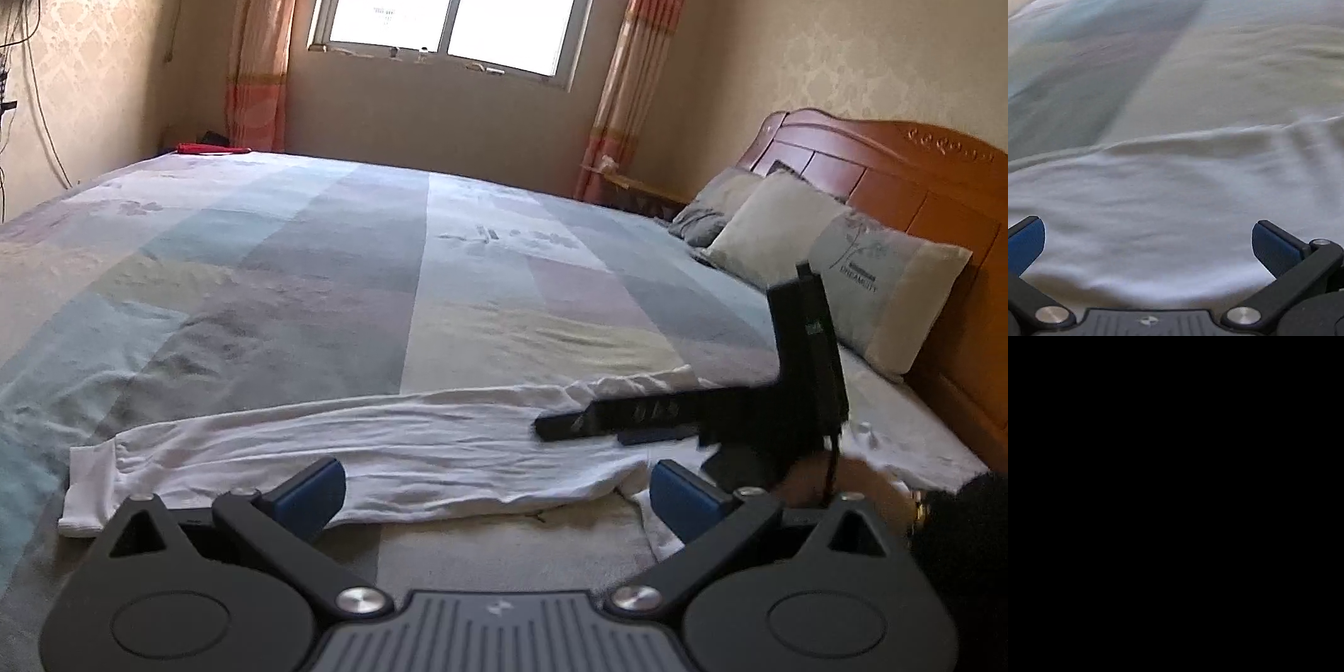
How far away does the patchwork bedsheet at column 1247, row 21 sit from the point where this was shot (cm)? Spell it out. Answer: thirty-six centimetres
How far away does the white garment at column 1204, row 187 sit from the point where this was shot (cm)? Spell it out. Answer: twenty-three centimetres
How far away does pixel column 1303, row 189 sit from the point where this was shot (cm)? Spell it out. Answer: twenty centimetres
